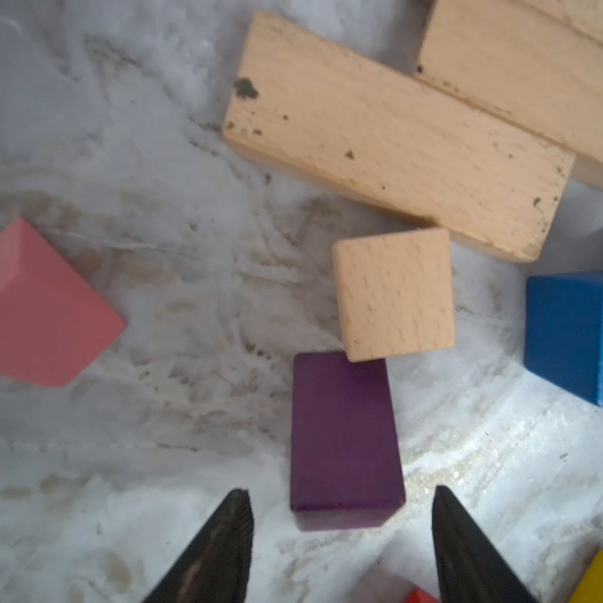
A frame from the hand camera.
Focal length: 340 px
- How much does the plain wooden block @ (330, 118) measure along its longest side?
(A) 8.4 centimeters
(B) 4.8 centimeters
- A
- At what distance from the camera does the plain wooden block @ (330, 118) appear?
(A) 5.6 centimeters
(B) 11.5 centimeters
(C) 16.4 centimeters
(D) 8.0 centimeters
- D
